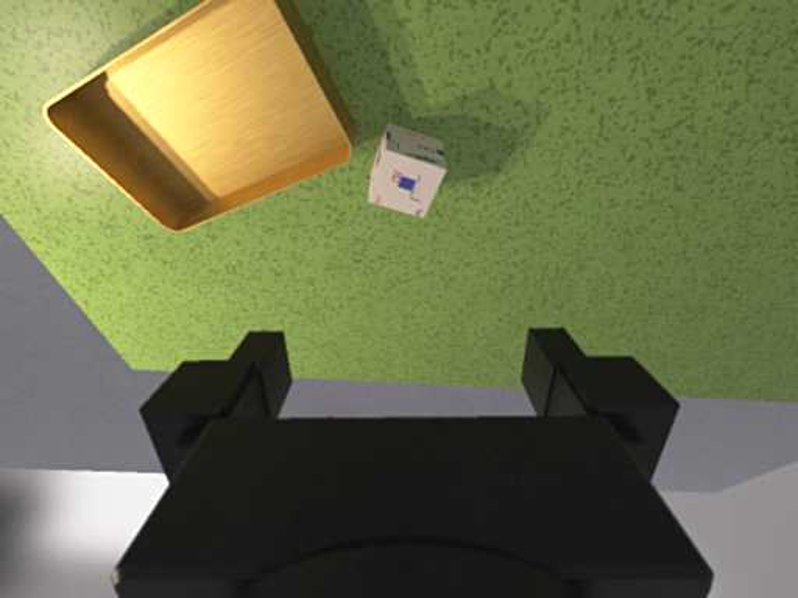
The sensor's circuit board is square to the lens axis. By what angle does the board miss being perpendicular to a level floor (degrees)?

42

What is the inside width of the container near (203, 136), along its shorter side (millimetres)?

150

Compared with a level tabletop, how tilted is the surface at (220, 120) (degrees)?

0

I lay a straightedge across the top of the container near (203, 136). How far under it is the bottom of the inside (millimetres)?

45

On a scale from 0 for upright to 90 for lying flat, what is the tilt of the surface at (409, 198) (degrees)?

90

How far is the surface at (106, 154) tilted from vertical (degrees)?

0

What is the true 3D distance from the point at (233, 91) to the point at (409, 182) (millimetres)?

193

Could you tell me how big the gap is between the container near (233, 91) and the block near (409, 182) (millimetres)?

28

